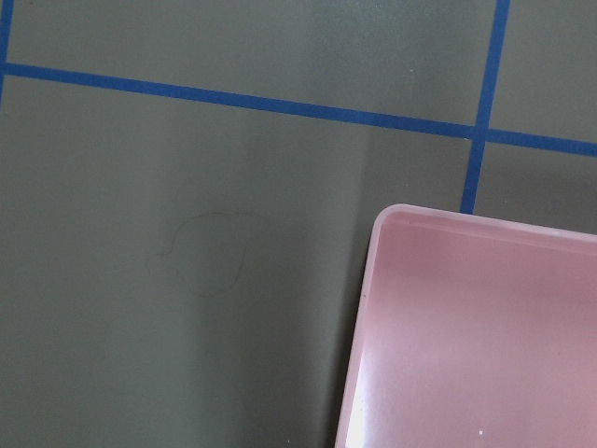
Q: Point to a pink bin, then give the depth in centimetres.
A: (484,328), 33.5 cm
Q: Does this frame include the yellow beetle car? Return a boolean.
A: false
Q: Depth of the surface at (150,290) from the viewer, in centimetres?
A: From where the picture was taken, the surface at (150,290) is about 36.1 cm away.
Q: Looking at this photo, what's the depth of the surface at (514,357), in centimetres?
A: The surface at (514,357) sits 33.3 cm from the camera.
